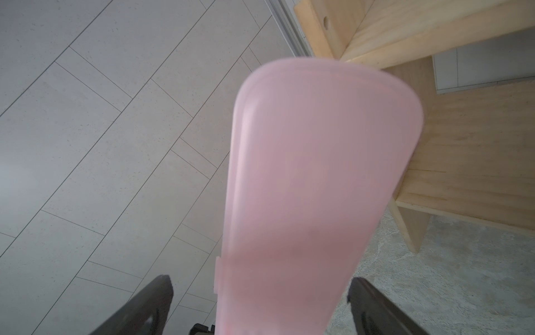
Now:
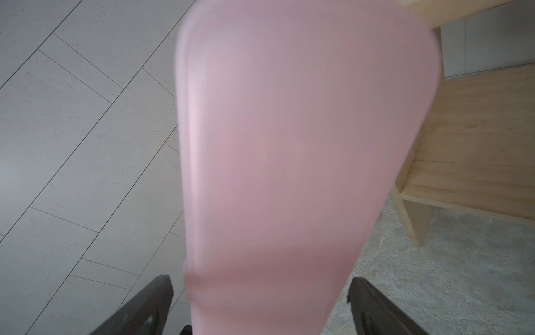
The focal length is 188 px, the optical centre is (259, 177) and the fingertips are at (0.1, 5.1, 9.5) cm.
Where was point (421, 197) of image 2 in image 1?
[415, 204]
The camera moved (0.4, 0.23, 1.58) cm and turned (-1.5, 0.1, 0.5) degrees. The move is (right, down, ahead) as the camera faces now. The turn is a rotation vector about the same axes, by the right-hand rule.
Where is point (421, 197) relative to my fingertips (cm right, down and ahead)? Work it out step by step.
Match in image 1: (415, 204)
Lens distortion: small
With the camera's turn undone = (415, 204) rotated by (1.5, -0.1, -0.5) degrees = (414, 198)
Disparity in x = 414 - 421 = -7 px, too small to triangulate
Estimated depth: about 25.2 cm
Right of the camera: about 21.8 cm
Down from the camera: about 2.4 cm
From the fingertips = (right, down, depth) - fingertips = (21.8, 2.4, 25.2) - (0.1, 5.1, 9.5) = (21.7, -2.7, 15.7) cm
Would the fingertips close on that exact spot? no
